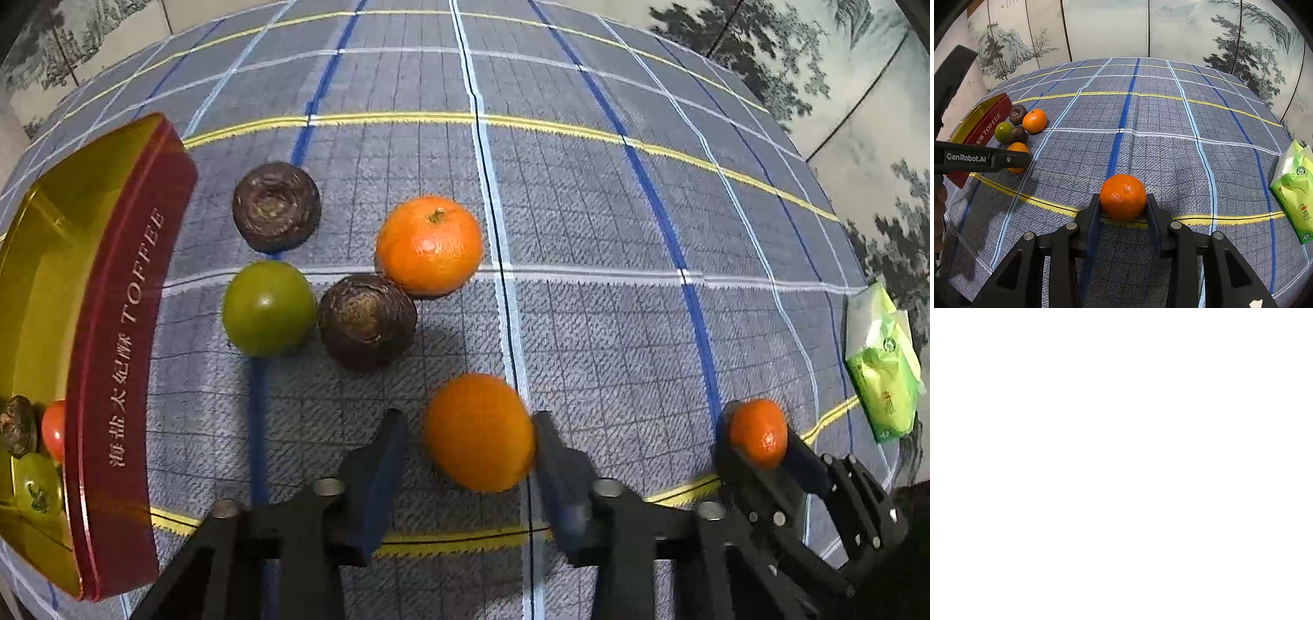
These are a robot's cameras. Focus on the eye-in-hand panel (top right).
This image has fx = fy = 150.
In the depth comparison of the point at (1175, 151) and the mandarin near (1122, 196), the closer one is the mandarin near (1122, 196).
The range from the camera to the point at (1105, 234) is 110 millimeters.
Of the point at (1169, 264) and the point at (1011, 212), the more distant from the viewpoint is the point at (1011, 212).
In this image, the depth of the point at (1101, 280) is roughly 86 millimeters.
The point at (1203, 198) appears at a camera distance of 123 millimeters.
